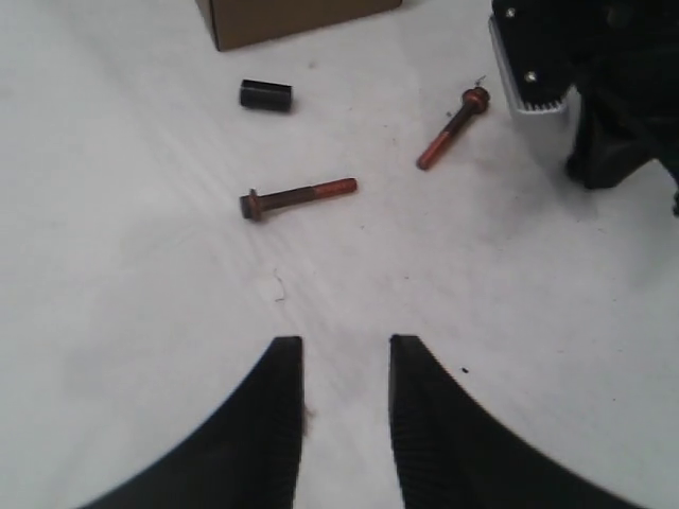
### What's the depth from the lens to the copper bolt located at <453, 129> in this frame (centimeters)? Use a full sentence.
The distance from the camera to the copper bolt located at <453, 129> is 35.3 centimeters.

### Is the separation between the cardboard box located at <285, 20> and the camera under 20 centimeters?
No

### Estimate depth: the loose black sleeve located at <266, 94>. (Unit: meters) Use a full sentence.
The loose black sleeve located at <266, 94> sits 0.347 meters from the camera.

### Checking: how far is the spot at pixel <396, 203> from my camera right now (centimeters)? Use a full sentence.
The spot at pixel <396, 203> lies at roughly 33.4 centimeters from the camera.

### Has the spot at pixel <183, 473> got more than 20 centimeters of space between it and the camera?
No

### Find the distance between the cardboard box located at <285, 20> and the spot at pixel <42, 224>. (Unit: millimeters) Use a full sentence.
Going straight from the cardboard box located at <285, 20> to the spot at pixel <42, 224> covers 211 millimeters.

